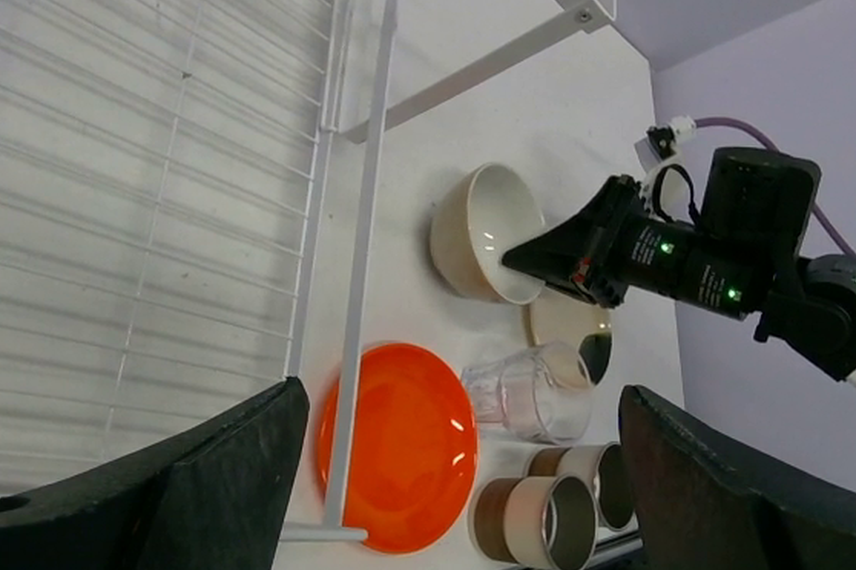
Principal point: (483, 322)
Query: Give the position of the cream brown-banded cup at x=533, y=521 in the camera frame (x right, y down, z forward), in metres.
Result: [0.037, 0.150, 0.452]
